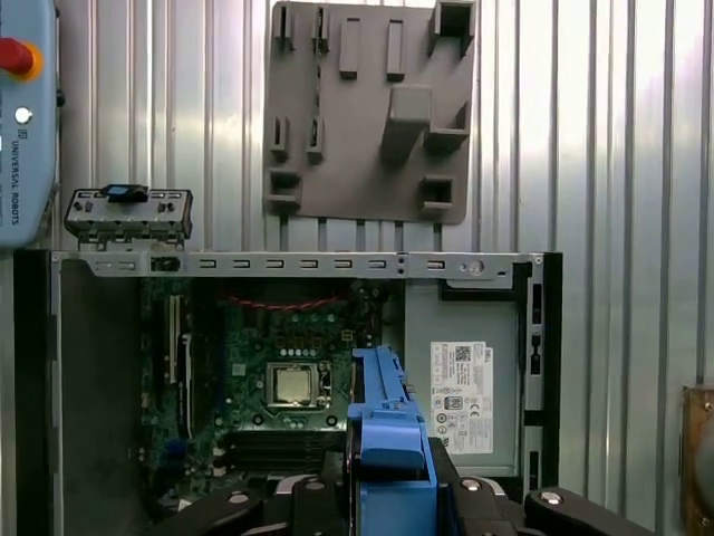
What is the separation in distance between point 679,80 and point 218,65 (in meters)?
0.48

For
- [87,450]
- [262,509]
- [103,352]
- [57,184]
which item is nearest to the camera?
[262,509]

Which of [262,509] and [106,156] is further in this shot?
[106,156]

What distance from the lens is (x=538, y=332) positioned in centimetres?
29.0

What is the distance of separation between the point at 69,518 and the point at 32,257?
0.608ft

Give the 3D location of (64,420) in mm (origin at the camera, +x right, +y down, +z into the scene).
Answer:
(-199, 100, 296)

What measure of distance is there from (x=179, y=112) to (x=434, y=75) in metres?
0.27

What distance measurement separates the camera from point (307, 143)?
42.5 cm

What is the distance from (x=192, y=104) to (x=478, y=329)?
0.36 meters

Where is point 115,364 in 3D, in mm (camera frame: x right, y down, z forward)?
(-217, 81, 392)

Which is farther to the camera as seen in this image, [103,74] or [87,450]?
[103,74]

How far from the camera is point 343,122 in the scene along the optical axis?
1.463 feet

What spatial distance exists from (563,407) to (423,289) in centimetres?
27.1

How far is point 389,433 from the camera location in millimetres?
125

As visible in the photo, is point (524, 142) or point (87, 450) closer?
point (87, 450)

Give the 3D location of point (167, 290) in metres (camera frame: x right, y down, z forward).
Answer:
(-0.190, 0.017, 0.441)

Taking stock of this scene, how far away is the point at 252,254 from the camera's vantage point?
0.935ft

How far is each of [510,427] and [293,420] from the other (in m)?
0.23

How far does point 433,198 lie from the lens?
435mm

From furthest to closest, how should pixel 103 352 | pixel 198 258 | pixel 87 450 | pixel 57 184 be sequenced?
pixel 57 184
pixel 103 352
pixel 87 450
pixel 198 258

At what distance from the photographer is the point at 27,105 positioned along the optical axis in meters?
0.41

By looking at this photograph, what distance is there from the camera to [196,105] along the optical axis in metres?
0.46

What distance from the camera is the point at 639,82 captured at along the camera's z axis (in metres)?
0.45
